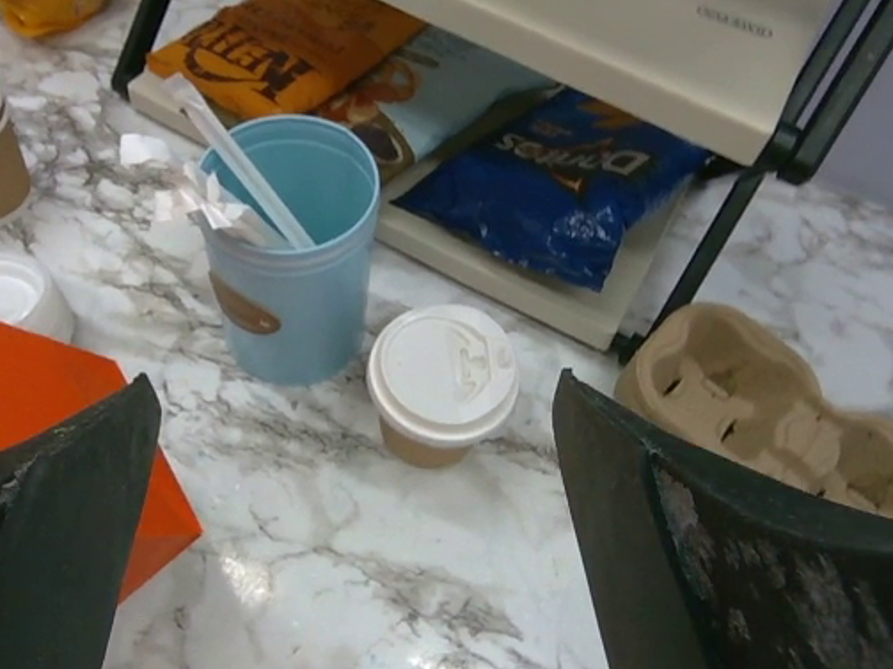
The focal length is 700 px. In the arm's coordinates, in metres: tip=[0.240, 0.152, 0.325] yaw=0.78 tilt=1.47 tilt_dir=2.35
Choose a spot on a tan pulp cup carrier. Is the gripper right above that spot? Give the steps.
Tan pulp cup carrier: at (714, 377)
Going straight down, the gripper lands at: (331, 644)
Gap right in the image ≈ 0.254 m
Gap up in the image ≈ 0.160 m
Image right, in the arm's axes = (cos(yaw), sin(yaw)) = (cos(0.78), sin(0.78)) = (0.711, 0.703)
Image up, in the arm's axes = (-sin(yaw), cos(yaw)) = (-0.703, 0.711)
Move = gap right × image right + gap up × image up = 0.254 × (0.711, 0.703) + 0.160 × (-0.703, 0.711) = (0.068, 0.292) m
New position = tip + move = (0.240, 0.152) + (0.068, 0.292) = (0.308, 0.444) m
Distance to move = √(0.068² + 0.292²) = 0.300 m
Lined up (within 0.02 m)? 0.300 ≥ 0.02, so no
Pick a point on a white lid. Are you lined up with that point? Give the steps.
White lid: at (441, 366)
Going straight down, the gripper lands at: (331, 644)
Gap right in the image ≈ 0.057 m
Gap up in the image ≈ 0.131 m
Image right, in the arm's axes = (cos(yaw), sin(yaw)) = (cos(0.78), sin(0.78)) = (0.711, 0.703)
Image up, in the arm's axes = (-sin(yaw), cos(yaw)) = (-0.703, 0.711)
Move = gap right × image right + gap up × image up = 0.057 × (0.711, 0.703) + 0.131 × (-0.703, 0.711) = (-0.052, 0.133) m
New position = tip + move = (0.240, 0.152) + (-0.052, 0.133) = (0.188, 0.285) m
Distance to move = √((-0.052)² + 0.133²) = 0.143 m
Lined up (within 0.02 m)? 0.143 ≥ 0.02, so no
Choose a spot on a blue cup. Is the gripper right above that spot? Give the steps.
Blue cup: at (292, 304)
Going straight down, the gripper lands at: (331, 644)
Gap right in the image ≈ -0.031 m
Gap up in the image ≈ 0.165 m
Image right, in the arm's axes = (cos(yaw), sin(yaw)) = (cos(0.78), sin(0.78)) = (0.711, 0.703)
Image up, in the arm's axes = (-sin(yaw), cos(yaw)) = (-0.703, 0.711)
Move = gap right × image right + gap up × image up = -0.031 × (0.711, 0.703) + 0.165 × (-0.703, 0.711) = (-0.138, 0.096) m
New position = tip + move = (0.240, 0.152) + (-0.138, 0.096) = (0.102, 0.248) m
Distance to move = √((-0.138)² + 0.096²) = 0.168 m
Lined up (within 0.02 m)? 0.168 ≥ 0.02, so no
